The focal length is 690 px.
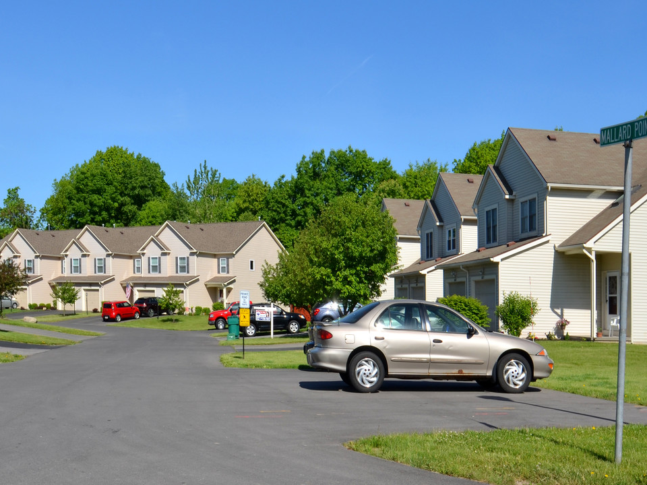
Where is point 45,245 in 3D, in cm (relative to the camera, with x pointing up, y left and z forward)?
(-31, 2867, 7159)

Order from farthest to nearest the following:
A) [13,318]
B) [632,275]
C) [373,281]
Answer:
[13,318] → [373,281] → [632,275]

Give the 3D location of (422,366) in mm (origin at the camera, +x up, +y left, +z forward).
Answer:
(-2338, -1867, 13022)

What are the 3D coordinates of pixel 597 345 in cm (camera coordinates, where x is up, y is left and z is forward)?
(-370, -988, 2474)

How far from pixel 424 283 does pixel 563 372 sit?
2221 cm

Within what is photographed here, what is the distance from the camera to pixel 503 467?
6.92 meters

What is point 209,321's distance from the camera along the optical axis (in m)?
46.3

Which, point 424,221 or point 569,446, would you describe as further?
point 424,221

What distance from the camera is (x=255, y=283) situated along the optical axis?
63.7 metres

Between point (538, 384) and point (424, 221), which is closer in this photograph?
point (538, 384)

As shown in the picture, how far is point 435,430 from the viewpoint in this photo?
8973 mm

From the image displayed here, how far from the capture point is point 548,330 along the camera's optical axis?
1110 inches

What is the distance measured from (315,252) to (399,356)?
2421 centimetres

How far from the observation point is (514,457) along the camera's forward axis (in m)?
7.27

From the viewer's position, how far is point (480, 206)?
115 ft

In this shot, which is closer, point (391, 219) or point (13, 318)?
point (391, 219)

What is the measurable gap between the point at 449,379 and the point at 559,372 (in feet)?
17.0

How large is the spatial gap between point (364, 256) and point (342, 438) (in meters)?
25.9

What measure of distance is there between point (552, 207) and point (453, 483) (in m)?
23.9

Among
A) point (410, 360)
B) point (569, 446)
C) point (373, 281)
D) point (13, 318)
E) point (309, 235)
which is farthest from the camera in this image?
point (13, 318)

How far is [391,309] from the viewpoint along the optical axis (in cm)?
1336

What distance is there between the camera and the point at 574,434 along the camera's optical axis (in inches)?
337

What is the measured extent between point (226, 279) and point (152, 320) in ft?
30.5
